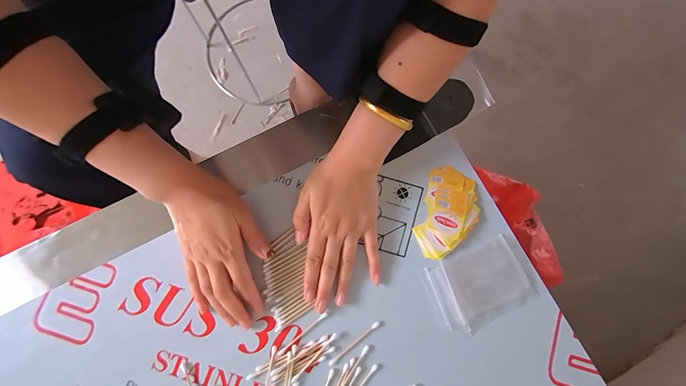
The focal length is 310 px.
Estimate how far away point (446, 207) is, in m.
0.36
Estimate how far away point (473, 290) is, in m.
0.35
